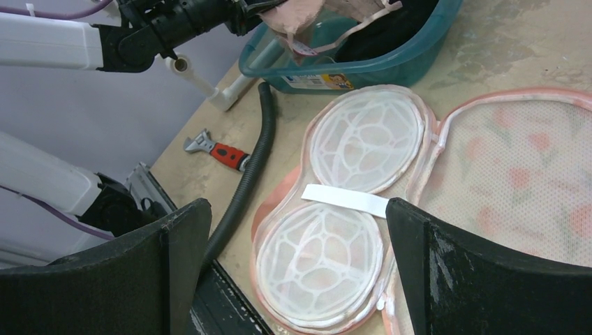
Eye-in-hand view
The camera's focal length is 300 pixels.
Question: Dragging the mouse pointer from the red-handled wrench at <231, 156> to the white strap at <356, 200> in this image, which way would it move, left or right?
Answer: right

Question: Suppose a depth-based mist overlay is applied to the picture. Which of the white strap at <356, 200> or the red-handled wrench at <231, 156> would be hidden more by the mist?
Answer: the red-handled wrench

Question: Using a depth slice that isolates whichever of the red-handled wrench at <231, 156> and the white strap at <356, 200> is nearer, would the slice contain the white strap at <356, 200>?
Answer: yes

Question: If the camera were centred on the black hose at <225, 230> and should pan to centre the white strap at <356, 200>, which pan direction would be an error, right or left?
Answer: left

